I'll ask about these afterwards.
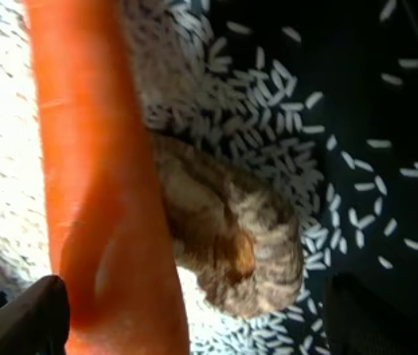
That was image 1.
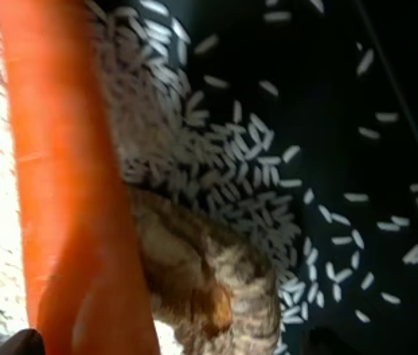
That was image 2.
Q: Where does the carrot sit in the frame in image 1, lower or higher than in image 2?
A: Higher.
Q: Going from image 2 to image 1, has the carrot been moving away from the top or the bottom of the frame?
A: The bottom.
